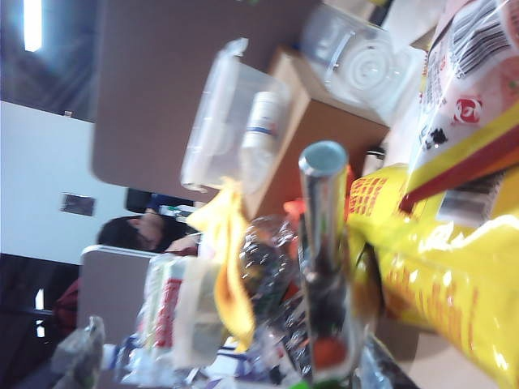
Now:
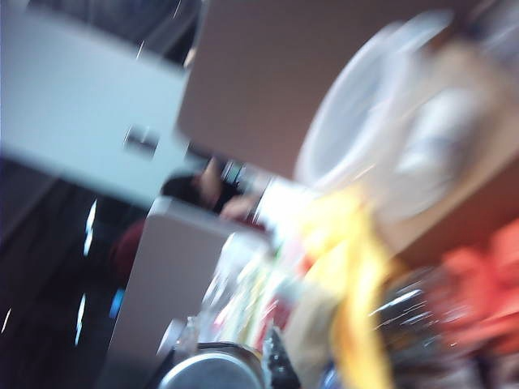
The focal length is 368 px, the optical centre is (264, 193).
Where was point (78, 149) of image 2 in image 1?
[13, 223]
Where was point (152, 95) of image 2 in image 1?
[83, 155]
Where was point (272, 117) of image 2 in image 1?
[171, 141]
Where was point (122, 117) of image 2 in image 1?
[54, 183]
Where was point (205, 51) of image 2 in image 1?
[100, 97]
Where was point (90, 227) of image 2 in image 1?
[41, 305]
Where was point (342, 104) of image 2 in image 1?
[203, 115]
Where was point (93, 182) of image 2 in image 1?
[35, 253]
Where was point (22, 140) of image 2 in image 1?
out of view
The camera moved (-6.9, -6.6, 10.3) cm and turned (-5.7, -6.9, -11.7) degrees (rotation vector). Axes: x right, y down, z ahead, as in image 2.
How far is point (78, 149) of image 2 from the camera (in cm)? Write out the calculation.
Match in image 1: (13, 223)
Lens distortion: small
Without the rotation = (13, 223) rotated by (5.7, 6.9, 11.7) degrees = (75, 142)
Shift in y = 142 − 149 = -7 px, too small to triangulate
Depth ≈ 255.3 cm
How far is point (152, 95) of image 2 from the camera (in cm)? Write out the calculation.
Match in image 1: (83, 155)
Lens distortion: small
Without the rotation = (83, 155) rotated by (5.7, 6.9, 11.7) degrees = (147, 90)
Shift in x = 147 − 152 = -5 px, too small to triangulate
Depth ≈ 255.1 cm
